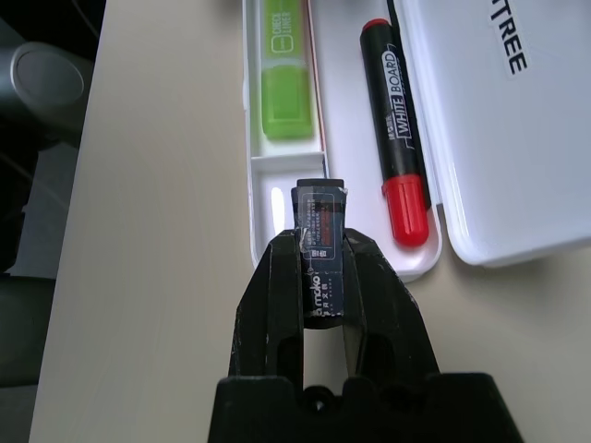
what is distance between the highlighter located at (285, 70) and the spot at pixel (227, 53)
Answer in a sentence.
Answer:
From the highlighter located at (285, 70) to the spot at pixel (227, 53) it is 45 mm.
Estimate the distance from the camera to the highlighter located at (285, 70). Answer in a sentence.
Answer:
From the viewpoint of this photo, the highlighter located at (285, 70) is 187 mm away.
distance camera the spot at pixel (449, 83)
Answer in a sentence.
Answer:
The camera is separated from the spot at pixel (449, 83) by 165 mm.
